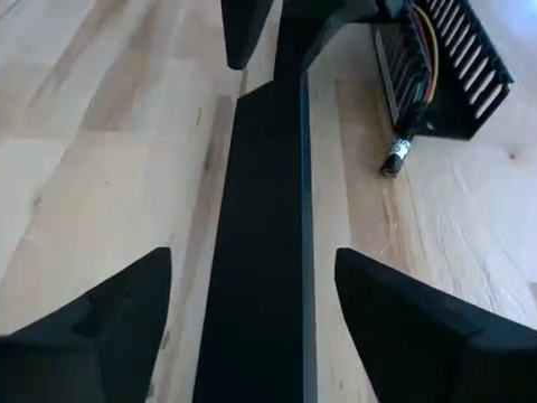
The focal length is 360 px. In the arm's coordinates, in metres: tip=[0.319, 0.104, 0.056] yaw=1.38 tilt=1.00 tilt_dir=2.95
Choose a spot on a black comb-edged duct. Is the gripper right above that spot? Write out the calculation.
Black comb-edged duct: at (451, 61)
Spot straight below the gripper: (246, 333)
Gap right in the image ~ 0.160 m
Gap up in the image ~ 0.195 m
Image right, in the arm's axes = (cos(yaw), sin(yaw)) = (cos(1.38), sin(1.38)) = (0.190, 0.982)
Image up, in the arm's axes = (-sin(yaw), cos(yaw)) = (-0.982, 0.190)
Move = gap right * image right + gap up * image up = 0.160 * (0.190, 0.982) + 0.195 * (-0.982, 0.190) = (-0.161, 0.194) m
New position = tip + move = (0.319, 0.104) + (-0.161, 0.194) = (0.158, 0.298) m
Distance to move = sqrt((-0.161)**2 + 0.194**2) = 0.252 m
Lined up (within 0.02 m)? 0.252 >= 0.02, so no
